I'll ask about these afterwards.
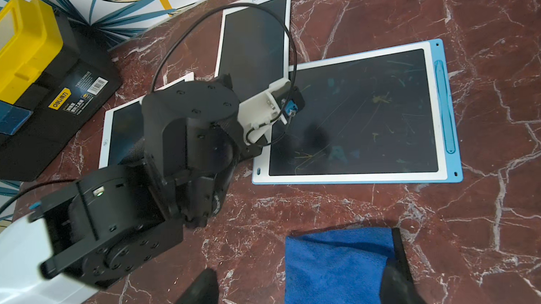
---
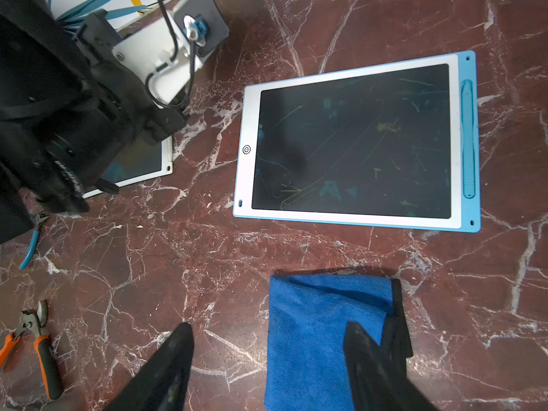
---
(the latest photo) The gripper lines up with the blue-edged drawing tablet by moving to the right.
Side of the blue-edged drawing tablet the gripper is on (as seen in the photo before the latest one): left
